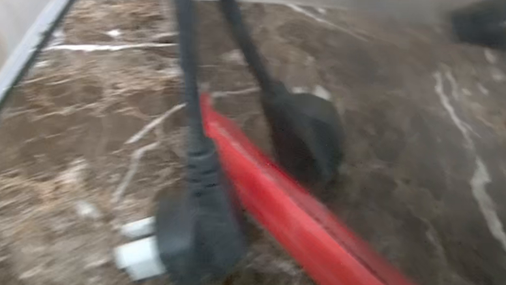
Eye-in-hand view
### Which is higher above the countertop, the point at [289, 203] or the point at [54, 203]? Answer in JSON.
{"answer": "point at [289, 203]"}

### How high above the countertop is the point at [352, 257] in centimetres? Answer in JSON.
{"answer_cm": 4.2}

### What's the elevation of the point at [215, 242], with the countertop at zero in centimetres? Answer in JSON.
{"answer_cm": 3.1}

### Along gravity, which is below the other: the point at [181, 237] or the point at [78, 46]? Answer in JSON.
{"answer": "point at [78, 46]"}

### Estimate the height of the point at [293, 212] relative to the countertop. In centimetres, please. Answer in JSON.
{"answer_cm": 3.8}

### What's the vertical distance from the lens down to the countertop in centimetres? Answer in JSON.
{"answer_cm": 18.4}

